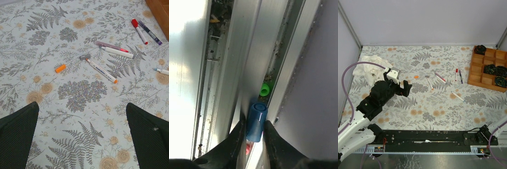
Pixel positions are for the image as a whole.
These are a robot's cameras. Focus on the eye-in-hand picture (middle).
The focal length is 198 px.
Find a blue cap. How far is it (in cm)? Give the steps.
Position in the image: (256, 120)
Edges: (250, 141), (260, 102)
Span in pixels = sqrt((260 - 250)^2 + (141 - 102)^2) = 40 px
Physical span: about 2.9 cm
Depth = focal length * physical span / span in pixels = 198 * 2.9 / 40 = 14.4 cm
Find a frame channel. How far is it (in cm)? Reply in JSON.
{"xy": [274, 56], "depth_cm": 13.0}
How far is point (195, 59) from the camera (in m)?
0.086
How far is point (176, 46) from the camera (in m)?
0.081
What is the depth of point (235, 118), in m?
0.128
